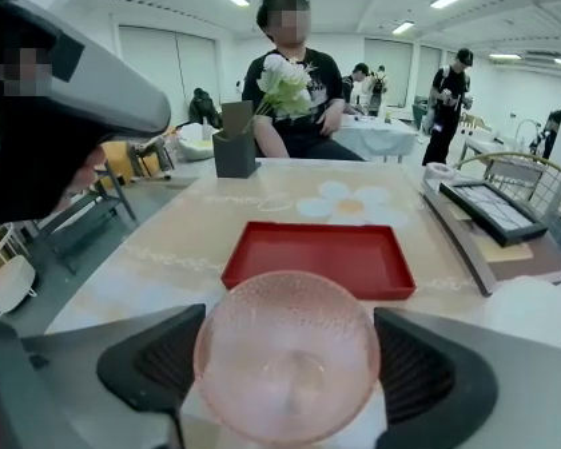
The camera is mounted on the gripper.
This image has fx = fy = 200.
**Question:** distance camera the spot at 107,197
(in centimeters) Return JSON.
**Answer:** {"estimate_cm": 147.5}

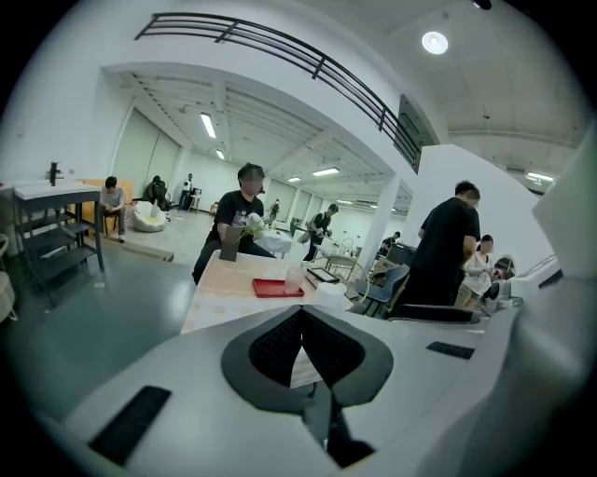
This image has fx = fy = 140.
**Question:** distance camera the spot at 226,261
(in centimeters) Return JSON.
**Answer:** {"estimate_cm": 62.4}

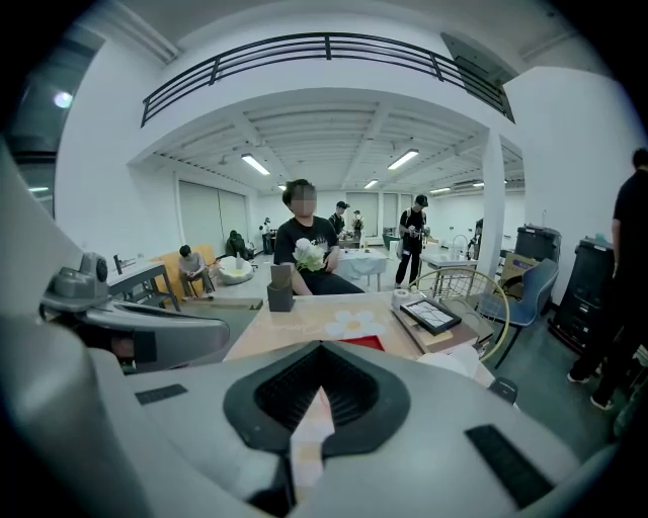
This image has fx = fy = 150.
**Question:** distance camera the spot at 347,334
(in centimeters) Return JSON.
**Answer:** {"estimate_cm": 40.0}

